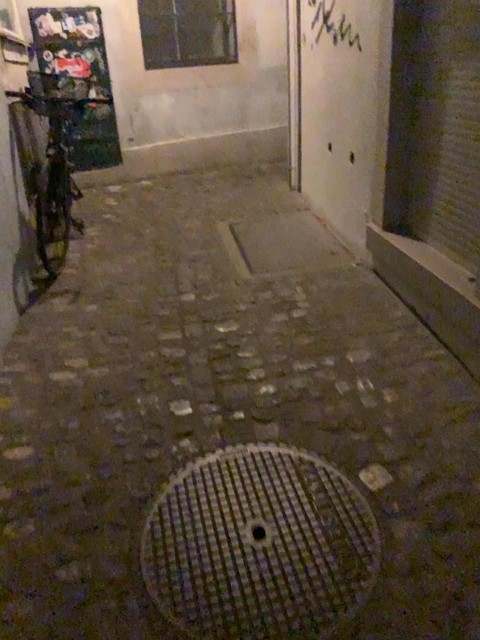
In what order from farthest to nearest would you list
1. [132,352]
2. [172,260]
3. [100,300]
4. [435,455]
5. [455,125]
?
[172,260]
[100,300]
[132,352]
[455,125]
[435,455]

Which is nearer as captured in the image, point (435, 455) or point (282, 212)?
point (435, 455)

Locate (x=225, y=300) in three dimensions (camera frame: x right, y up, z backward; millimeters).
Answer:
(-73, 68, -2803)

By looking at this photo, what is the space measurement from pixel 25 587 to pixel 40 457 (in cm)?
49

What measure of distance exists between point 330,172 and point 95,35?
249cm

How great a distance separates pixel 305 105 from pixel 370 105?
51.7 inches

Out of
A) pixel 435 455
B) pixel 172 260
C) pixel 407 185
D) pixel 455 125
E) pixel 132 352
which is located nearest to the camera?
pixel 435 455

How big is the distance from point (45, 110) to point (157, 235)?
1175 mm

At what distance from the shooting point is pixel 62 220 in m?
3.15

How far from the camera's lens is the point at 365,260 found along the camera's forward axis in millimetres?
3066

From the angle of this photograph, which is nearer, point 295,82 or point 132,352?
point 132,352

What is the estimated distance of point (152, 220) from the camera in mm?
4016

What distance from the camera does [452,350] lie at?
85.6 inches

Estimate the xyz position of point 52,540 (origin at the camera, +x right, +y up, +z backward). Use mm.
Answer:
(-535, -651, -1534)

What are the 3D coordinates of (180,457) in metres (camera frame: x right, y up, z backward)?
(-0.20, -0.49, -1.83)

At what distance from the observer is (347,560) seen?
4.74 ft

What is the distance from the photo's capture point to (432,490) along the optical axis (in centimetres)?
162

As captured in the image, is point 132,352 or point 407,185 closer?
point 132,352

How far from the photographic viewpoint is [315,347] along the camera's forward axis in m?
2.35

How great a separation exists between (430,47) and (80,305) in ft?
6.70

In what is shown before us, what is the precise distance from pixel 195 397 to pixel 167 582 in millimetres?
791

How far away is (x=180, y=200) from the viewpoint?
4430mm

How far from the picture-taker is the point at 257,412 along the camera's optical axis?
6.59 feet
